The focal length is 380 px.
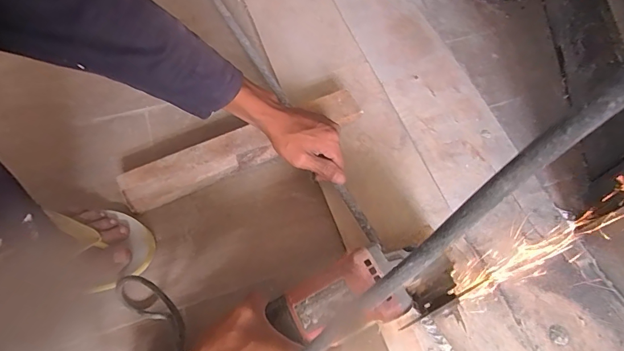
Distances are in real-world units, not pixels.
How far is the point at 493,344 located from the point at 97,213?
1.571 feet

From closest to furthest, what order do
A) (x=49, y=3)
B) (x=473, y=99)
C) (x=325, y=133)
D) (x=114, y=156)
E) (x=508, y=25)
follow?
(x=49, y=3) → (x=325, y=133) → (x=114, y=156) → (x=473, y=99) → (x=508, y=25)

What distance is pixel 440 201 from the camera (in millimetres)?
502

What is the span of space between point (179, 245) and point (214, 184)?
8.9 centimetres

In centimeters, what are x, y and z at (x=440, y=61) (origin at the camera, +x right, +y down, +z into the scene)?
(21.5, -19.1, 64.1)

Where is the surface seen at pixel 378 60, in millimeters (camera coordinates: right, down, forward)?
(110, -190, 630)

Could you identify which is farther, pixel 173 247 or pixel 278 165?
pixel 278 165

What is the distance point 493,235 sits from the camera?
488mm

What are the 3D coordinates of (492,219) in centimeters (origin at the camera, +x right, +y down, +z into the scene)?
(23.8, 5.8, 50.5)

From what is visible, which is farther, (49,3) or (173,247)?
(173,247)

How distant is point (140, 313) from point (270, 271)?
0.148 metres

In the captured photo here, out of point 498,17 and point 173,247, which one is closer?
point 173,247

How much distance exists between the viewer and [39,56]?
321 mm

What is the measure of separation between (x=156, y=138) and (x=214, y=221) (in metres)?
0.159

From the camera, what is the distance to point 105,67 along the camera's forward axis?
0.347 metres

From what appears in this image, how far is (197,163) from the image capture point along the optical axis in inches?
19.04

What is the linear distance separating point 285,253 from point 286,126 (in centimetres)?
15.4

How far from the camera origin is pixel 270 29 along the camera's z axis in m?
0.649

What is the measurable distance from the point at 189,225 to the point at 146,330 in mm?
125

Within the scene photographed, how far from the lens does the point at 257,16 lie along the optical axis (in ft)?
2.184

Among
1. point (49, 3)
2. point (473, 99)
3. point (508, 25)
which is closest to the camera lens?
point (49, 3)

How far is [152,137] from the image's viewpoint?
54.0 cm

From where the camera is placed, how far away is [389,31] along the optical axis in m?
0.666
